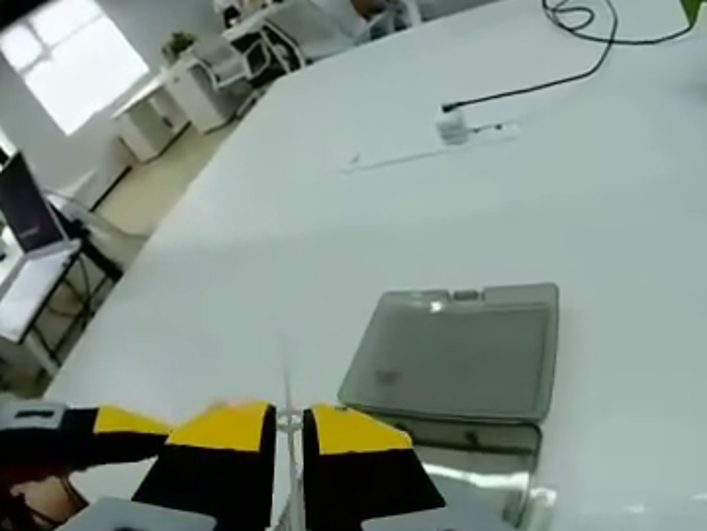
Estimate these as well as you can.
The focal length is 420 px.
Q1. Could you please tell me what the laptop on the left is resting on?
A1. The laptop is resting on a desk.

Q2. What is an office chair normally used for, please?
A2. Sitting at a desk.

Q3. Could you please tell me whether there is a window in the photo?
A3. Yes, there is.

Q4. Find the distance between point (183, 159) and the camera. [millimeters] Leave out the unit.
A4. 3803

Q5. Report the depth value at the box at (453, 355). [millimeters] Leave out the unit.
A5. 322

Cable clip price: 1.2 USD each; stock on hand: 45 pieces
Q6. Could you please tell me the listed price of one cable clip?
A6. The listed price is 1.2 USD for each cable clip.

